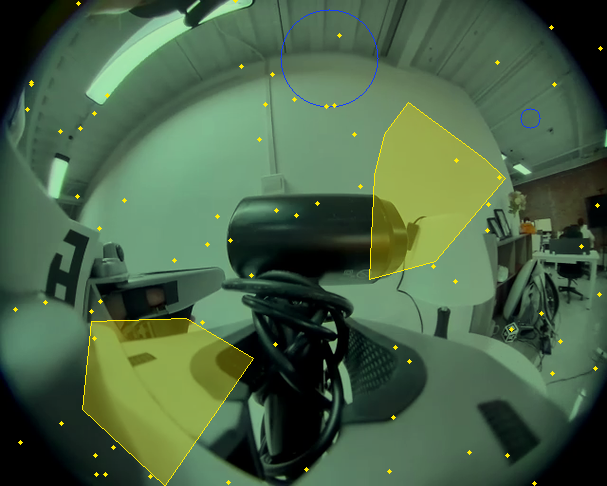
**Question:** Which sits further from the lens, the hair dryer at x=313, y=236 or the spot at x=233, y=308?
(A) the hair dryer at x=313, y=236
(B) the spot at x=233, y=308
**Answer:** (B)

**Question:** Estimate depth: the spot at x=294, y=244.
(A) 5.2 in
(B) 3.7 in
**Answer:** (B)

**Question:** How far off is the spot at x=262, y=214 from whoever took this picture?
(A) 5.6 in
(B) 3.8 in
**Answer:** (B)

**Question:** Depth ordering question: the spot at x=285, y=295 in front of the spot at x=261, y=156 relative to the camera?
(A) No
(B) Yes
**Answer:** (B)

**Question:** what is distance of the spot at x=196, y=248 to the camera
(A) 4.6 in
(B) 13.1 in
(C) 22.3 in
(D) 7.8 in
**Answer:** (C)

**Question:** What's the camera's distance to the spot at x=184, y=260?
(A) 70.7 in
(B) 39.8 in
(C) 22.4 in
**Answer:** (C)

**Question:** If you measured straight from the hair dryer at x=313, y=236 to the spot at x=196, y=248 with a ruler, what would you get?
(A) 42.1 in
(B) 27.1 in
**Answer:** (B)

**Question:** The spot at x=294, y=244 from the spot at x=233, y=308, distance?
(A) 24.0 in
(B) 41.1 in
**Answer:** (A)

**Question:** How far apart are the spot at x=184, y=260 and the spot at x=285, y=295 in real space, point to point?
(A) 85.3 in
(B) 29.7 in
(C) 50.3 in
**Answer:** (B)

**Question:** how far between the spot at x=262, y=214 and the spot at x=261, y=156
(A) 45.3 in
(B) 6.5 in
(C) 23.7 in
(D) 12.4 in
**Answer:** (C)

